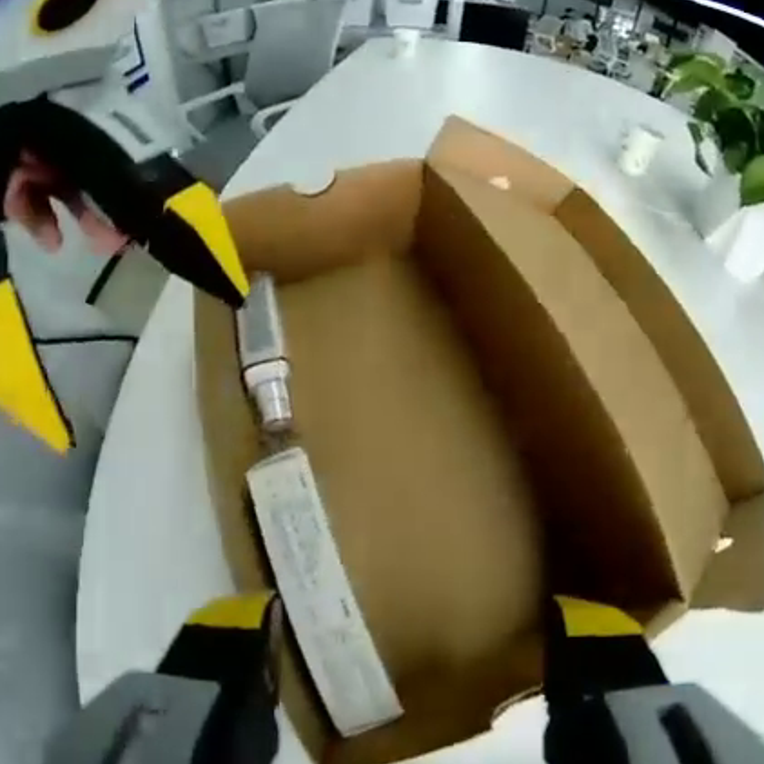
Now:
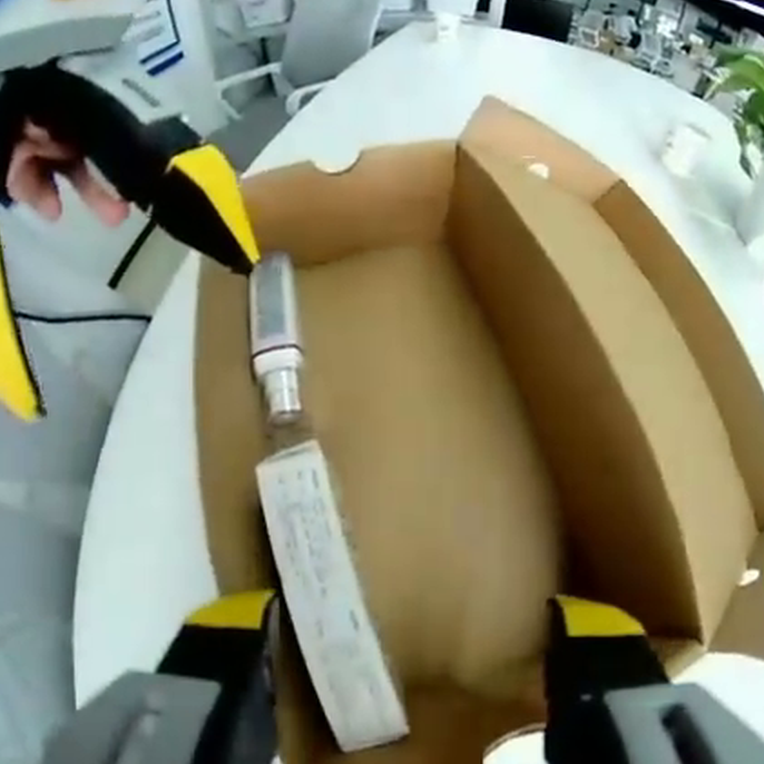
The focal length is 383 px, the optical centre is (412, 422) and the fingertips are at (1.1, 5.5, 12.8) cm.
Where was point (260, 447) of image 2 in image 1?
[254, 452]
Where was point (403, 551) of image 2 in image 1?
[389, 542]
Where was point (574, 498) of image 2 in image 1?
[549, 485]
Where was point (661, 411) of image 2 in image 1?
[628, 402]
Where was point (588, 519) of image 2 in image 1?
[565, 505]
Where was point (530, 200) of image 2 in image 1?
[494, 212]
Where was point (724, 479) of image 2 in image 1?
[693, 463]
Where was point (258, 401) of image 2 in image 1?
[251, 410]
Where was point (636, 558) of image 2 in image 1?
[613, 537]
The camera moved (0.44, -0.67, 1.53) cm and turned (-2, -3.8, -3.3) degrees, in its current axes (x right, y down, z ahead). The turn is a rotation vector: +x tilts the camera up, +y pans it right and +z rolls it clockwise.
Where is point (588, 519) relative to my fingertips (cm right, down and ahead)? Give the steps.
Same point in image 1: (565, 505)
Lens distortion: too large to triangulate
Depth ≈ 17.2 cm
Right of the camera ≈ 8.7 cm
Down from the camera ≈ 4.9 cm
Offset = (right, down, depth) - fingertips = (8.7, 4.9, 17.2) - (1.1, 5.5, 12.8) = (7.6, -0.6, 4.4) cm
Between the fingers? no
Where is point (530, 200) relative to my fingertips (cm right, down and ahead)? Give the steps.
Same point in image 1: (494, 212)
Lens distortion: too large to triangulate
Depth ≈ 18.1 cm
Right of the camera ≈ 6.6 cm
Down from the camera ≈ -12.4 cm
Offset = (right, down, depth) - fingertips = (6.6, -12.4, 18.1) - (1.1, 5.5, 12.8) = (5.5, -17.9, 5.3) cm
Between the fingers? no
